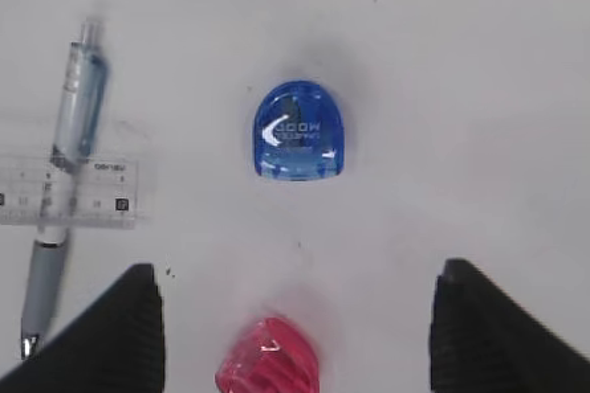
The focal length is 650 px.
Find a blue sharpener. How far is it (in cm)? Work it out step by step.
Pixel: (298, 131)
Opposite edges: (298, 81), (298, 180)
Size in pixels = 180 - 81 = 99 px
Physical size ~ 4.0 cm
Distance = focal length * physical size / size in pixels = 650 * 4.0 / 99 = 26.3 cm
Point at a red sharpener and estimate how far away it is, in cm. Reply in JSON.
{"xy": [271, 369], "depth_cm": 26.9}
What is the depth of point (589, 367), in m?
0.08
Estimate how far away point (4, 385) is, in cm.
8.0
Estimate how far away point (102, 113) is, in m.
0.27
